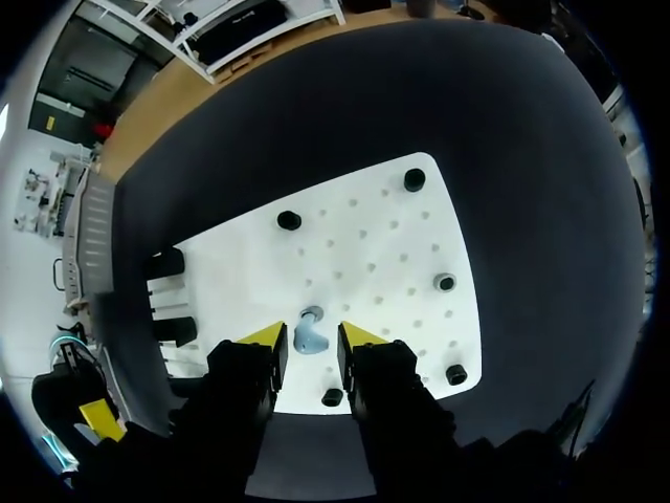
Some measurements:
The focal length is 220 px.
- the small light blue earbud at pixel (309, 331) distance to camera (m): 0.10
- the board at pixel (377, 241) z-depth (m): 0.13
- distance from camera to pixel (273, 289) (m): 0.15
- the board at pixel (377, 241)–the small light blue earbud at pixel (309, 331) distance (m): 0.06
